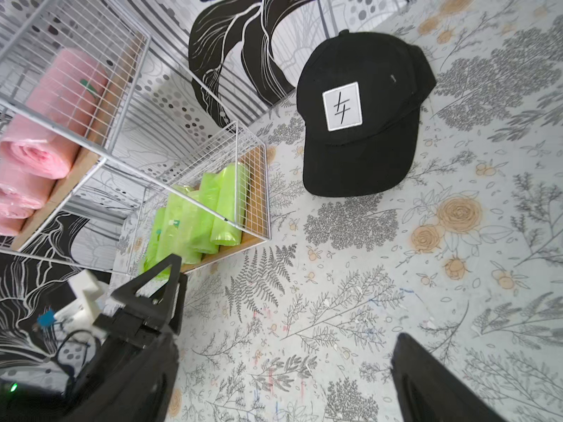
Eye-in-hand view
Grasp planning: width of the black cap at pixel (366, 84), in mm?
Just about 178 mm.
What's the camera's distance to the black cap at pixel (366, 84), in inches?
Around 11.7 in.
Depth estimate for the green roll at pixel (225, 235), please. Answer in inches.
About 15.5 in.
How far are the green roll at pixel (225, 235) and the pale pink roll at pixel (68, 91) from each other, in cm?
My estimate is 24.7 cm.
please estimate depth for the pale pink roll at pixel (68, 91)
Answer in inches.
About 9.5 in.
